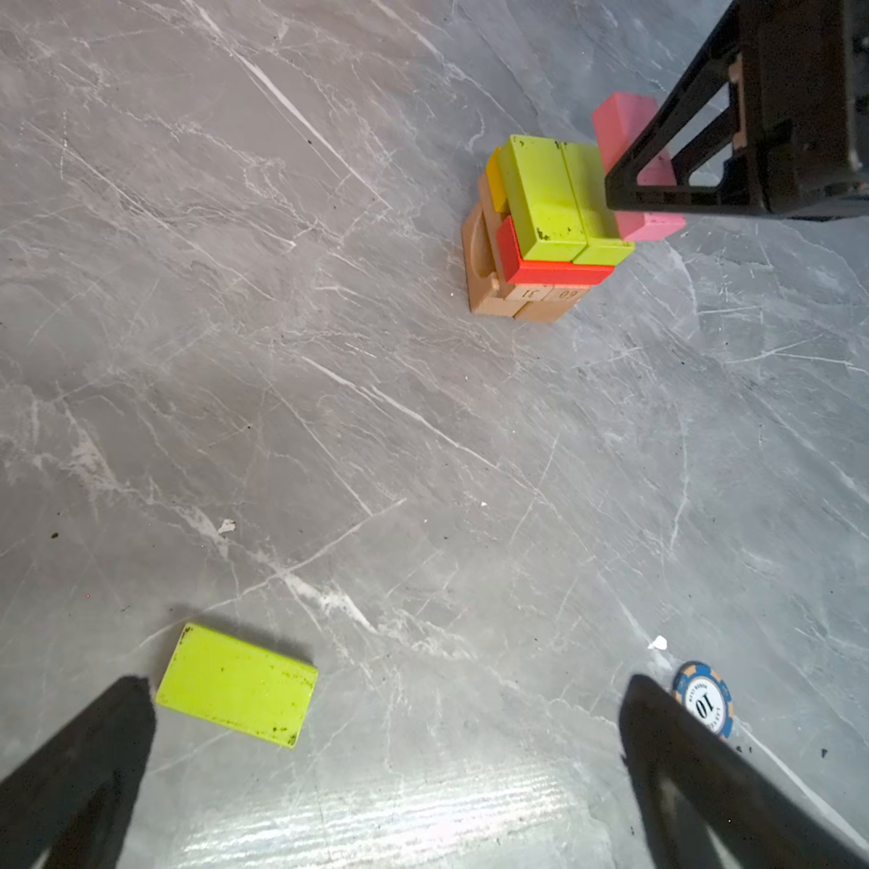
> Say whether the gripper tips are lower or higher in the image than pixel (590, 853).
higher
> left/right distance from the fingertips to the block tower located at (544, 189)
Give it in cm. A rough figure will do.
right 8
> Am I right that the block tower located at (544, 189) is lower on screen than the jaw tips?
no
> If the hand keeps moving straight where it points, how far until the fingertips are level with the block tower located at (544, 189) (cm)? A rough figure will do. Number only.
21
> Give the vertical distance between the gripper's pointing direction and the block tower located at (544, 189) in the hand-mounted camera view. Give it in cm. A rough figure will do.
up 8
